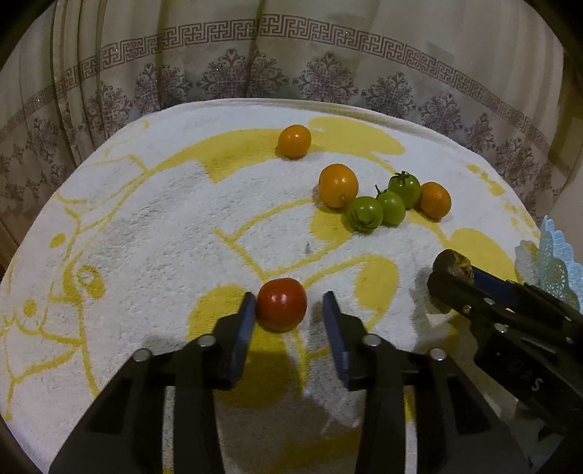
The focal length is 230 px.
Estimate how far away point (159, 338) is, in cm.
10.3
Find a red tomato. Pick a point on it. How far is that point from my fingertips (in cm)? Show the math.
Where the fingertips would meet: pixel (288, 298), depth: about 13.1 cm
Red tomato: pixel (282, 300), depth: about 11.1 cm
Ahead = object depth - fingertip depth = 11.1 - 13.1 = -2.0 cm
Right of the fingertips: about -0.3 cm
Down from the fingertips: about -0.4 cm
Straight-line distance = sqrt(ahead^2 + right^2 + down^2) = sqrt((-2.0)^2 + (-0.3)^2 + (-0.4)^2) = 2.1 cm
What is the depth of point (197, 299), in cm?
12.3
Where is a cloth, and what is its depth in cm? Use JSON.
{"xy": [185, 211], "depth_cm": 16.4}
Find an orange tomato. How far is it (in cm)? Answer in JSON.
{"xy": [294, 142], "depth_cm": 22.0}
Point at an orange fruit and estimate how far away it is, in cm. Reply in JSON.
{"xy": [337, 183], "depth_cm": 17.2}
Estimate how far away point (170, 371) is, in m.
0.06
